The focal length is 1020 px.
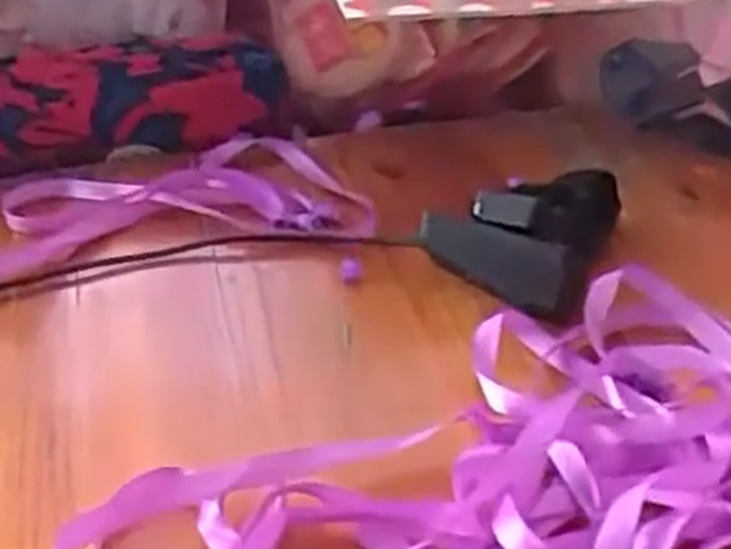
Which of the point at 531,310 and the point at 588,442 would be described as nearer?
the point at 588,442

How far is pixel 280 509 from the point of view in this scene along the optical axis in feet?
1.113

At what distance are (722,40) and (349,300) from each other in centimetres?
44.3

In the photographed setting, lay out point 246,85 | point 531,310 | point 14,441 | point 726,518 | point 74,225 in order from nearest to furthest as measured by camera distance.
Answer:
point 726,518, point 14,441, point 531,310, point 74,225, point 246,85

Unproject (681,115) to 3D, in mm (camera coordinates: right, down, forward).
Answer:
(175, -89, 582)

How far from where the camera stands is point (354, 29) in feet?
1.942

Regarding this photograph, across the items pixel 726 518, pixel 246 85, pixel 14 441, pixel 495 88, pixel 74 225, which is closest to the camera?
pixel 726 518

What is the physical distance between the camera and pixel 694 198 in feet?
1.765

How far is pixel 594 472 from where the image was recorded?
35.8 centimetres

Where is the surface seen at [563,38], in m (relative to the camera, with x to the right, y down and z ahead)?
(0.118, -0.141, 0.615)

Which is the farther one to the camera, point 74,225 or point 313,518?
point 74,225

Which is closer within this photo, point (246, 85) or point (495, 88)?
point (246, 85)

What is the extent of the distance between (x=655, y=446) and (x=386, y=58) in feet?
1.031

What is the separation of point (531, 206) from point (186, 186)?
0.589 ft

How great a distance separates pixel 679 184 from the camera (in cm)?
54.8

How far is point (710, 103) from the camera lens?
57.7 centimetres

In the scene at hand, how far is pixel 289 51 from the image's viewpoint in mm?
618

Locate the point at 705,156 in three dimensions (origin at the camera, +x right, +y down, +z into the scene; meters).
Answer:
(0.184, -0.064, 0.568)

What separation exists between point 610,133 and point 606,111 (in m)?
0.013

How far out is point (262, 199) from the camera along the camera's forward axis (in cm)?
50.8

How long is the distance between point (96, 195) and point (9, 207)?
0.045 meters

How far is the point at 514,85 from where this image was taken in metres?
0.640

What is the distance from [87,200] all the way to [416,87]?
0.715 feet
